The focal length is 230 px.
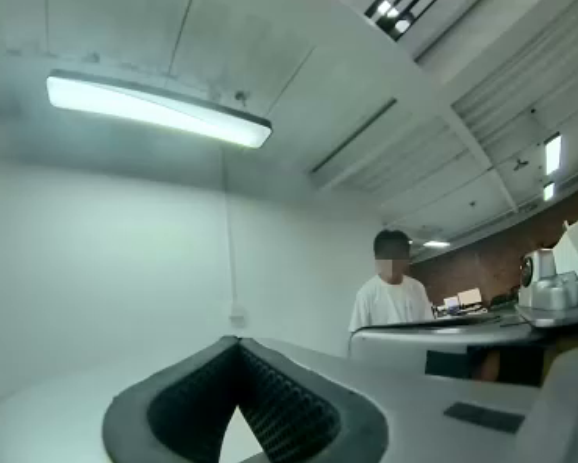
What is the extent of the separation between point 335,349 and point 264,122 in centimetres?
170.9

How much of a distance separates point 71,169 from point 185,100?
92.9cm

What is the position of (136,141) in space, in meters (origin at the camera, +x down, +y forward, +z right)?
(-0.680, 1.437, -1.107)

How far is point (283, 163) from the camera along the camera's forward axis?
2.26 metres

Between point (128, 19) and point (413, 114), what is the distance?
190.4 centimetres

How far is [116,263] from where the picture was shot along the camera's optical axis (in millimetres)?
1096

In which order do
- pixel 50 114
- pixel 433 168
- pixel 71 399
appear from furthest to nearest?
pixel 433 168 → pixel 50 114 → pixel 71 399

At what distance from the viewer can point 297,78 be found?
1.41 m

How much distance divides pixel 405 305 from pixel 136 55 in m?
2.10

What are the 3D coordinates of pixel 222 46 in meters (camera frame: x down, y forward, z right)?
(-1.045, 1.071, -0.324)

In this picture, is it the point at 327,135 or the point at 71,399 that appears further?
the point at 327,135

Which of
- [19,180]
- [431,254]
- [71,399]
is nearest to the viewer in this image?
[71,399]

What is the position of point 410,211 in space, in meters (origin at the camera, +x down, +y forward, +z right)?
(-0.311, 3.908, 2.040)

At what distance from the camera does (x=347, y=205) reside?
8.646ft

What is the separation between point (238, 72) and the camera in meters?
1.26

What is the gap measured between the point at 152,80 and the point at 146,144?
1.674 feet

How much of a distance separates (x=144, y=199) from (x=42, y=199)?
65.4 centimetres

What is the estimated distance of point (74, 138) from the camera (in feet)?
3.75

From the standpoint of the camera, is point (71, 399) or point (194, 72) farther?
point (194, 72)

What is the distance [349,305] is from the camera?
2062 millimetres

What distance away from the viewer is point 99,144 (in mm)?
1247

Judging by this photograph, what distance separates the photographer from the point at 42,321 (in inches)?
29.47

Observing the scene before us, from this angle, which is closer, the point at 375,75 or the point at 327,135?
the point at 375,75
